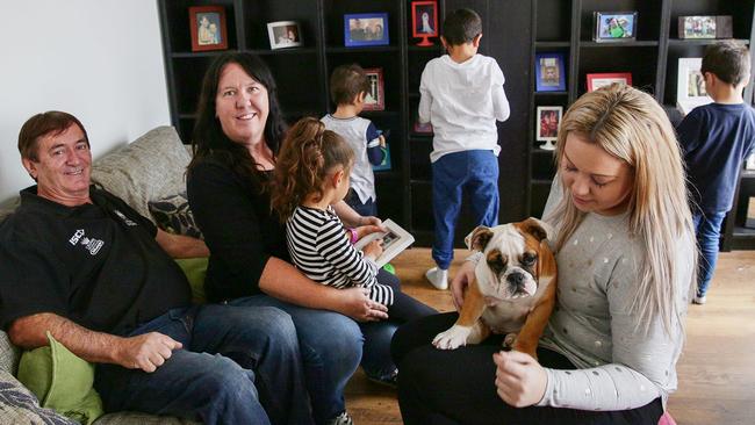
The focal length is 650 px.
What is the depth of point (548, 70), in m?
3.74
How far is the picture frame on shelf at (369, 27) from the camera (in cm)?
372.3
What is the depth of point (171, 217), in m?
2.35
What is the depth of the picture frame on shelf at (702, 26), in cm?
357.2
